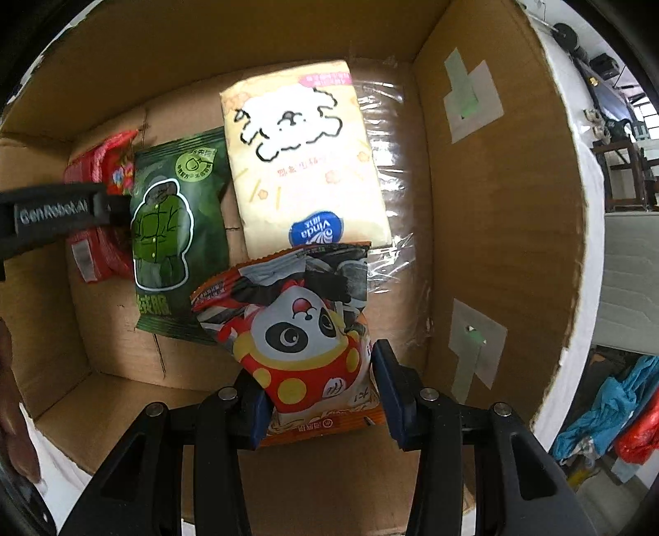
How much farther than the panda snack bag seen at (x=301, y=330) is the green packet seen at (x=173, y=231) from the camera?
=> 0.8 inches
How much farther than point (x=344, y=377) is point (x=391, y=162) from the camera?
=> 1.9 inches
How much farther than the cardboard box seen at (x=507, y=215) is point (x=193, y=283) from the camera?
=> 1.4 inches
